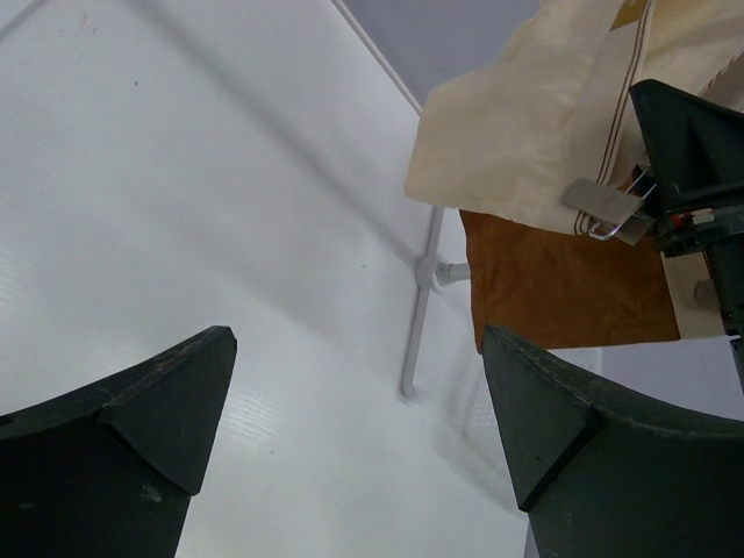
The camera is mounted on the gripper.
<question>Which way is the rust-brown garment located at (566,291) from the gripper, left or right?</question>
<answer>Right</answer>
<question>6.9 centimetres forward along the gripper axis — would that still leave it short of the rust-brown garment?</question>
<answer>Yes</answer>
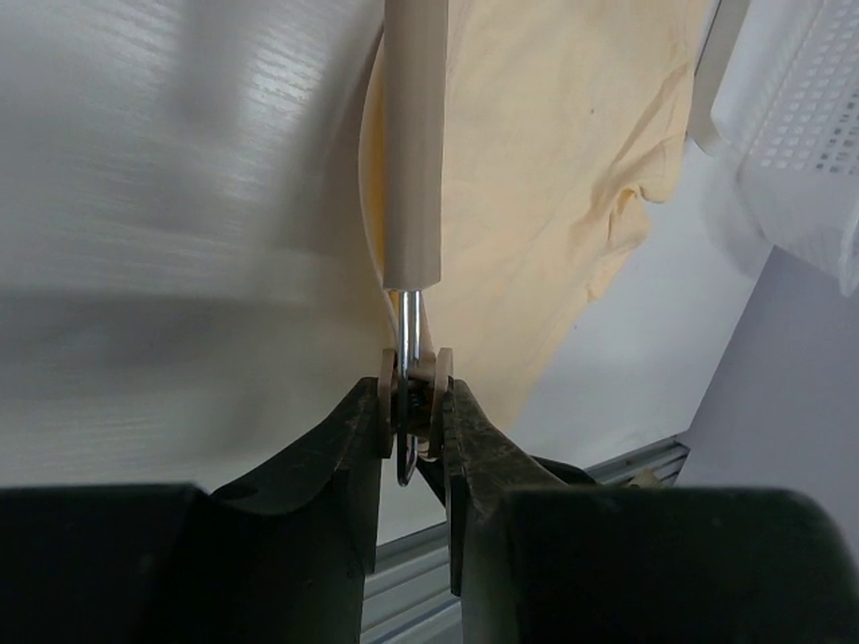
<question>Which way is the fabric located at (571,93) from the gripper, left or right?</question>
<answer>Right</answer>
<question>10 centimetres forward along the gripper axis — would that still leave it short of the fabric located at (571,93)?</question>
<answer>Yes</answer>
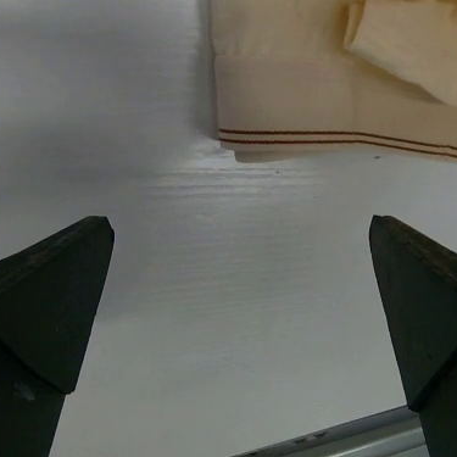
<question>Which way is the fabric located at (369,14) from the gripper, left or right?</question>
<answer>Right</answer>
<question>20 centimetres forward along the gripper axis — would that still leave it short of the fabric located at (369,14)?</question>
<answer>No</answer>
